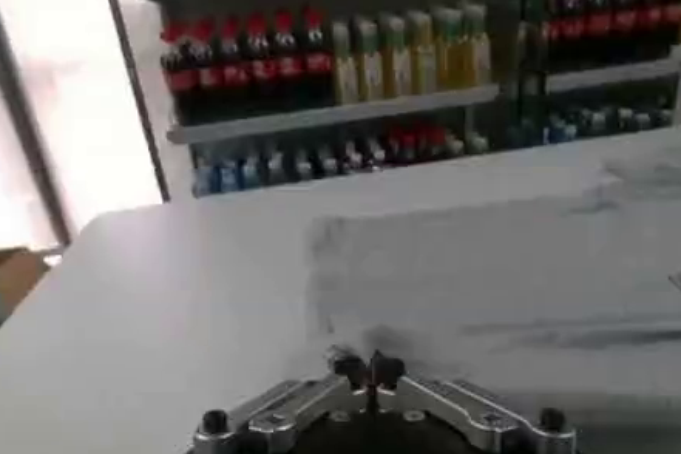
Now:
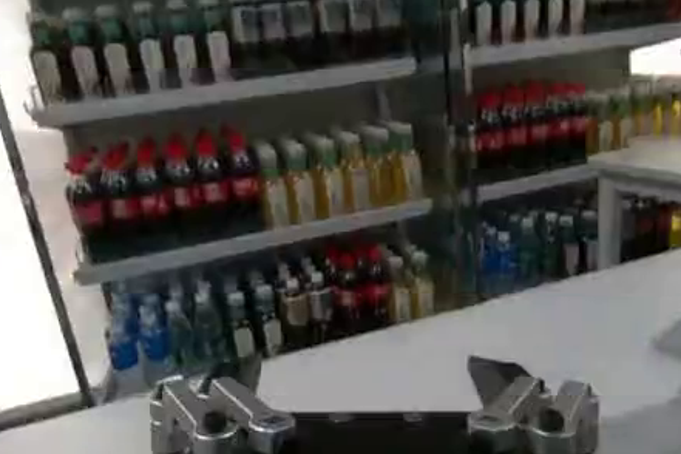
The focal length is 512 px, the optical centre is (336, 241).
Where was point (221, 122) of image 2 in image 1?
[303, 1]
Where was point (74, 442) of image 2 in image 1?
[162, 221]
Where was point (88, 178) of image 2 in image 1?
[179, 48]
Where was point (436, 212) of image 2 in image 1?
[502, 100]
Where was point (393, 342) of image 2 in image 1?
[410, 177]
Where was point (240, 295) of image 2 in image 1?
[308, 165]
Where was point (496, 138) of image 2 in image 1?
[575, 25]
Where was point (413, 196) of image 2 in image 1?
[479, 82]
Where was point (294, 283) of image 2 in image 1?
[358, 158]
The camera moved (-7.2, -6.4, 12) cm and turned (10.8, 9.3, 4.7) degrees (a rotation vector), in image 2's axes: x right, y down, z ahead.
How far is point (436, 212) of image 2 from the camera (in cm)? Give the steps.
Same point in image 1: (502, 100)
Lens distortion: small
Without the rotation = (502, 100) rotated by (-10.8, -9.3, -4.7) degrees = (403, 194)
Shift in x = 403 - 436 = -33 px
Pixels from centre = 403 - 336 = 67 px
Depth = (focal length * move right - pixels from centre * move ahead) / shift = (512 * (-7.2) - 67 * 12) / (-33) = (-3686.4 - 804) / (-33) = -4490.4 / (-33) = 136.1 cm
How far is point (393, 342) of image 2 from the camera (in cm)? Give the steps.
Same point in image 1: (410, 177)
Lens distortion: small
Without the rotation = (410, 177) rotated by (-10.8, -9.3, -4.7) degrees = (325, 272)
Shift in y = 272 - 342 = -70 px
Pixels from centre = 272 - 241 = 31 px
Depth = (focal length * move down - pixels from centre * move ahead) / shift = (512 * (-6.4) - 31 * 12) / (-70) = (-3276.8 - 372) / (-70) = -3648.8 / (-70) = 52.1 cm
